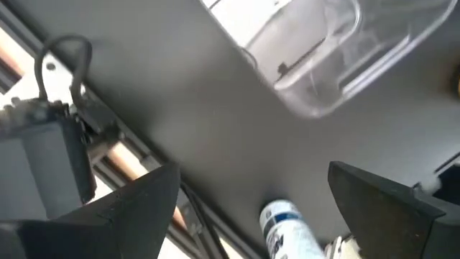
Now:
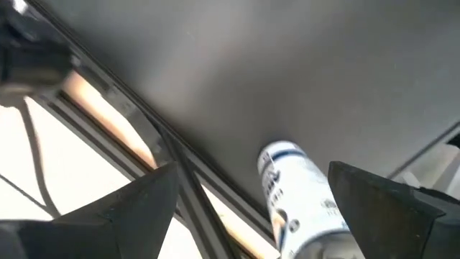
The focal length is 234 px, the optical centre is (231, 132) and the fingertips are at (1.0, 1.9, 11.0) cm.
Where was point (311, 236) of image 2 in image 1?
out of view
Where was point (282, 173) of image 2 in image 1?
[284, 237]
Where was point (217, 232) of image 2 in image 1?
out of view
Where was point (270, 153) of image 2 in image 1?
[272, 213]
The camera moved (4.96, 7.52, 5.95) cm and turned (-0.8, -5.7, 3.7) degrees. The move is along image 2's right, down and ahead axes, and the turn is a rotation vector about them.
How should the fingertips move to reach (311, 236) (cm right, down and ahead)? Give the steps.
In image 1: out of view, so can't triangulate
Estimated depth: about 12.3 cm
Right of the camera = (x - centre x) * depth / focal length = (311 - 231) * 12.3 / 234 = 4.2 cm
Down from the camera = (y - centre y) * depth / focal length = (236 - 132) * 12.3 / 234 = 5.5 cm
Offset = (right, down, depth) - fingertips = (4.2, 5.5, 12.3) - (1.0, 1.9, 11.0) = (3.2, 3.6, 1.3) cm
Between the fingers? no
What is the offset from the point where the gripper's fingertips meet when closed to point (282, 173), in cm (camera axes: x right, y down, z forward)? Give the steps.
In image 1: (284, 237)
Lens distortion: small
Corrected for the turn = (284, 237) rotated by (0.8, 5.7, -3.7) degrees = (316, 232)
Parallax in y = 232 - 173 = 59 px
Pixels from centre = 232 - 132 = 100 px
Depth = (focal length * move down - pixels from centre * move ahead) / parallax = (234 * 7.52 - 100 * 5.95) / 59 = (1759.68 - 595) / 59 = 1164.68 / 59 = 19.7 cm
Right of the camera = (x - centre x) * depth / focal length = (282 - 231) * 19.7 / 234 = 4.3 cm
Down from the camera = (y - centre y) * depth / focal length = (173 - 132) * 19.7 / 234 = 3.5 cm
Offset = (right, down, depth) - fingertips = (4.3, 3.5, 19.7) - (1.0, 1.9, 11.0) = (3.3, 1.6, 8.7) cm
Between the fingers? no
